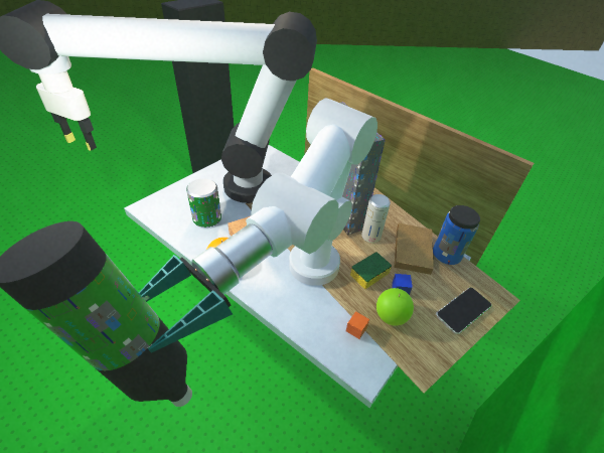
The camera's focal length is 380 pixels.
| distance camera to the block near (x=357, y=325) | 79.3 cm |
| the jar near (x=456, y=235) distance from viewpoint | 89.4 cm |
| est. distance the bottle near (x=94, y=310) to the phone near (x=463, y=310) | 74.6 cm |
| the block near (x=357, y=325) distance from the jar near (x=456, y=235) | 33.5 cm |
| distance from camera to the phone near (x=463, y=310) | 86.0 cm |
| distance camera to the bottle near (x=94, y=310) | 42.1 cm |
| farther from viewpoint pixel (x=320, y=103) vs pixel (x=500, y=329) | pixel (x=500, y=329) |
